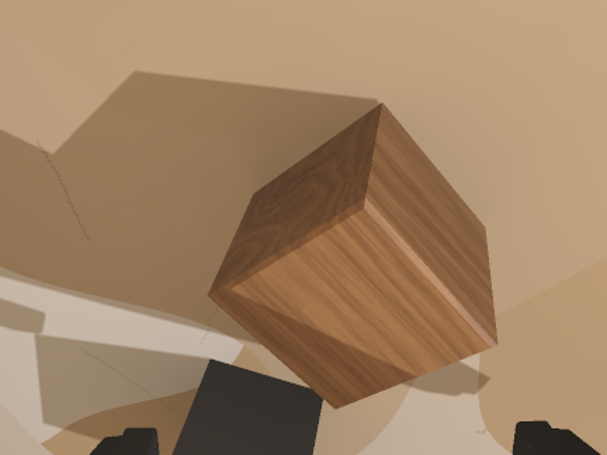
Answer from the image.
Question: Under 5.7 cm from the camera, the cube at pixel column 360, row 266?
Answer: no

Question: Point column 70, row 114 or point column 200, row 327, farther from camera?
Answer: point column 200, row 327

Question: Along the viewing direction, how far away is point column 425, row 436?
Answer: about 14.2 cm

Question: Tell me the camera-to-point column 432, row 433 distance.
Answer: about 14.1 cm

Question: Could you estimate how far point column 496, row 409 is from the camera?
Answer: about 13.2 cm

